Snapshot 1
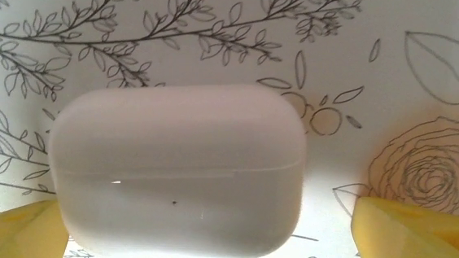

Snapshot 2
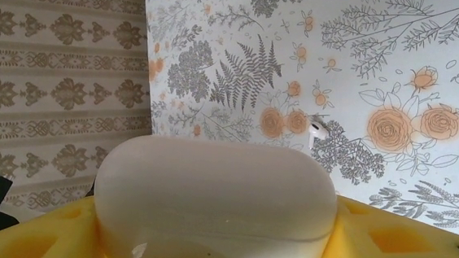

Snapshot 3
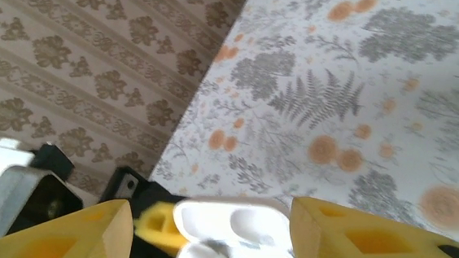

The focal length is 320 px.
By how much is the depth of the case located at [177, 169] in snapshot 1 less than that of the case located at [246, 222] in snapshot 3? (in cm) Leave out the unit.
6.8
